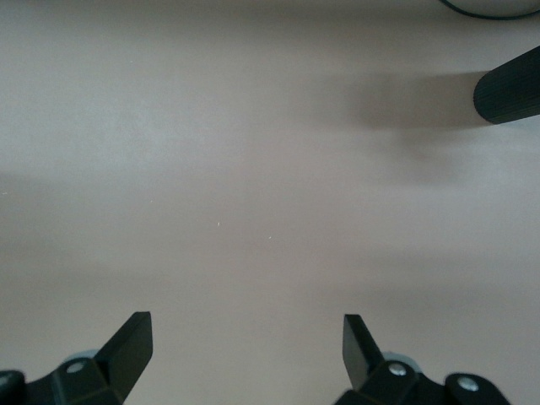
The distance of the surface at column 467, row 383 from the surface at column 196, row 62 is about 24 inches.
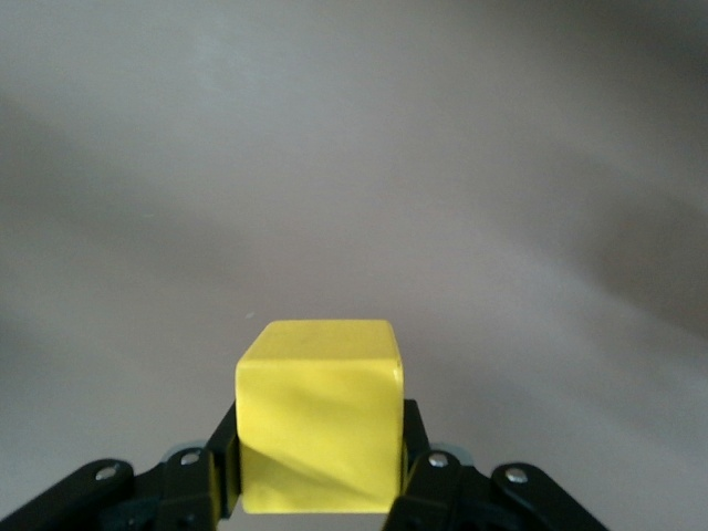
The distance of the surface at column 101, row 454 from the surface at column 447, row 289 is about 15 inches.
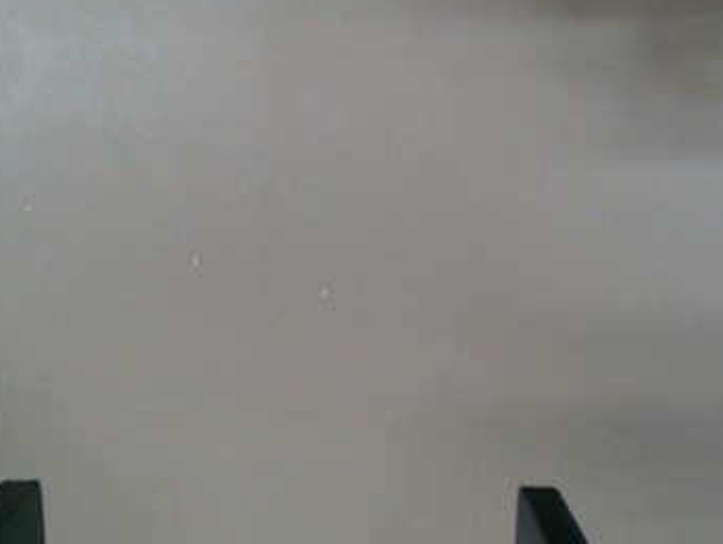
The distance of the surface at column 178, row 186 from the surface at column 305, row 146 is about 4 inches.
